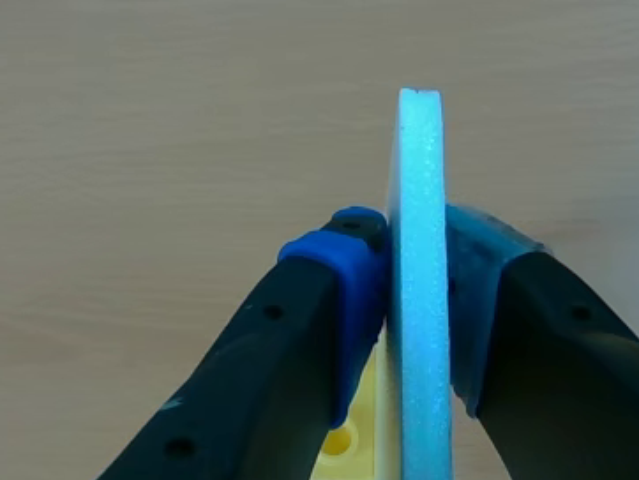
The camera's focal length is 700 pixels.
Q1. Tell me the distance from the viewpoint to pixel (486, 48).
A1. 8.5 in

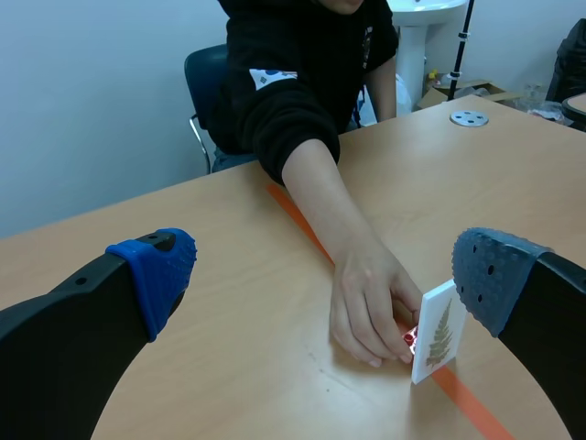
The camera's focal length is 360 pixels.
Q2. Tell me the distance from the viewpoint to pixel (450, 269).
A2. 17.0 in

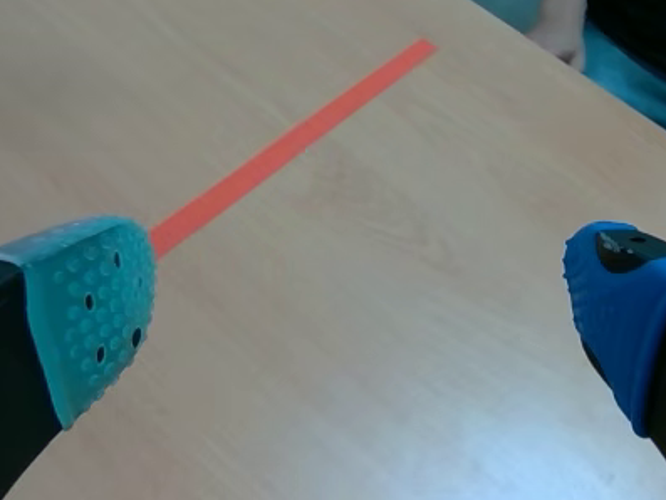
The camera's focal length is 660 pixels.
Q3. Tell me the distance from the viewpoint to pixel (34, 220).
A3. 17.2 in

